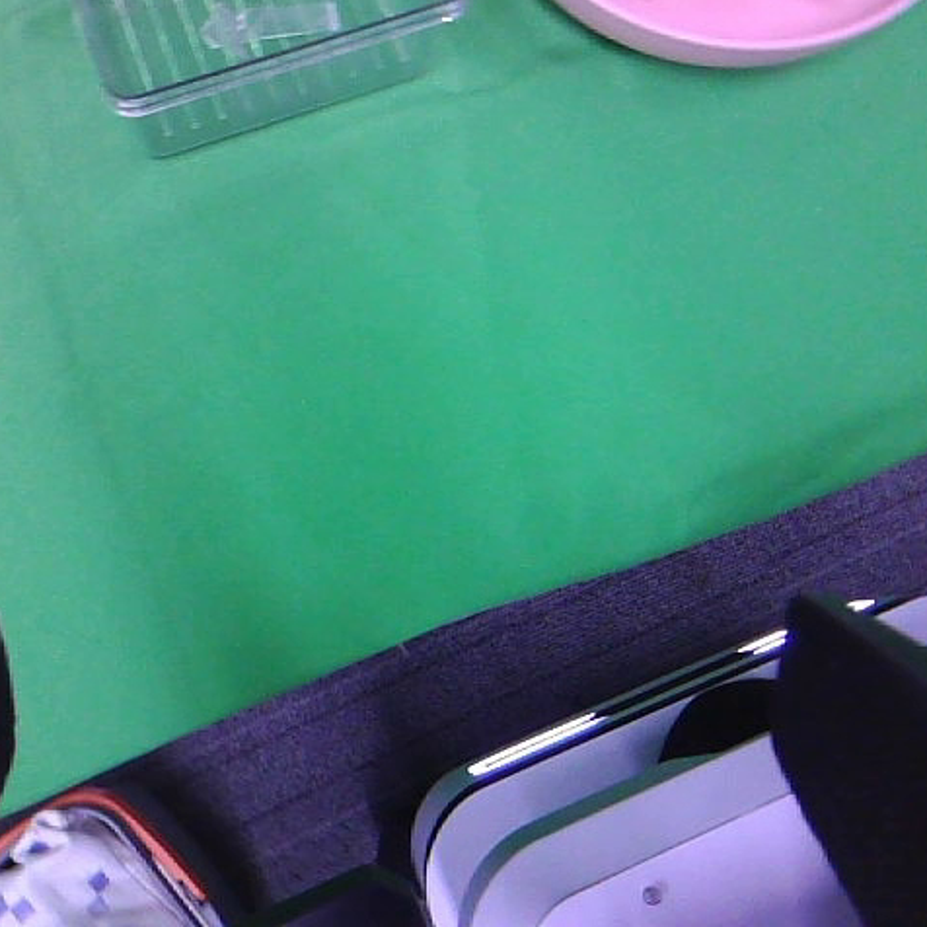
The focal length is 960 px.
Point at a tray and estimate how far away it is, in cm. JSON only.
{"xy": [258, 63], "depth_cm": 33.9}
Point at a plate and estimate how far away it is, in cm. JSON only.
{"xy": [725, 22], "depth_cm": 39.3}
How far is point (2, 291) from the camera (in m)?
0.362
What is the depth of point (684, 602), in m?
1.047
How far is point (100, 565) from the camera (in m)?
0.343
